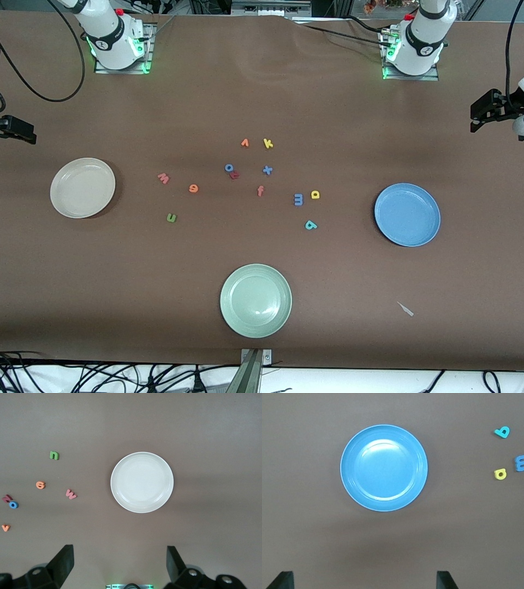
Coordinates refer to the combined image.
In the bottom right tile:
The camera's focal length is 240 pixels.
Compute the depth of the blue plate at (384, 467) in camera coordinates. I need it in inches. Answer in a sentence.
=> The depth of the blue plate at (384, 467) is 22.3in.
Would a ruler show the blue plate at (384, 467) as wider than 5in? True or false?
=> true
